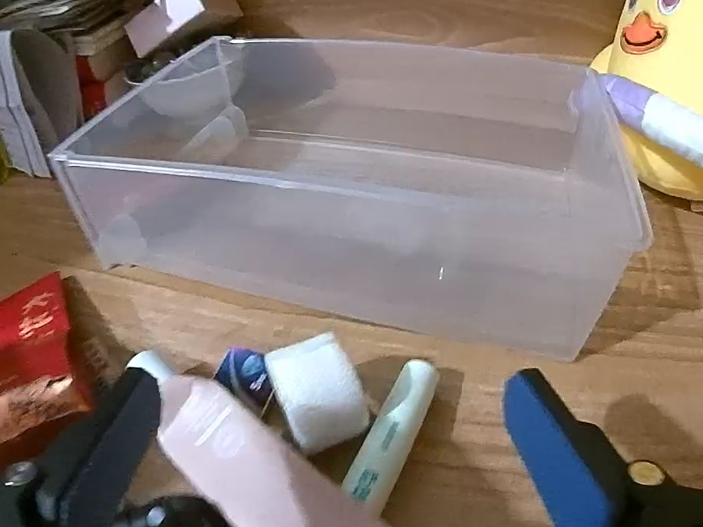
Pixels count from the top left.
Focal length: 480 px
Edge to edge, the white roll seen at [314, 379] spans 2.7 centimetres.
